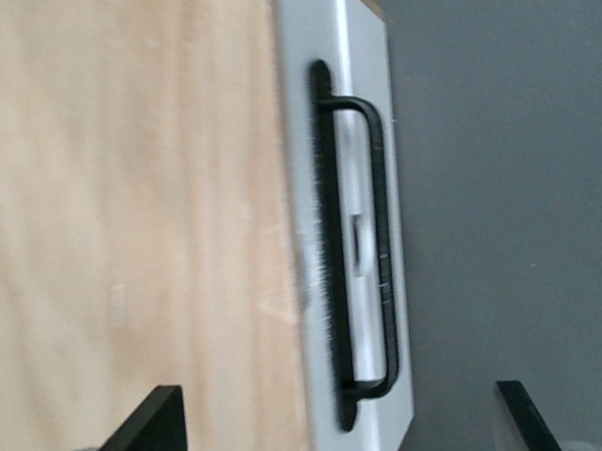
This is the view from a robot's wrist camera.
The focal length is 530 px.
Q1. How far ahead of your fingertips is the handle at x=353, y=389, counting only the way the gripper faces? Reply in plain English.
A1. The approach depth from the fingertips to the handle is about 13.7 centimetres.

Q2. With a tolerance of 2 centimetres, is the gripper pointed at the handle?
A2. no

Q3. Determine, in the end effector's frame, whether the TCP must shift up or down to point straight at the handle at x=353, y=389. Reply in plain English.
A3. In gripper coordinates, pointing straight at the handle at x=353, y=389 requires the gripper to move down.

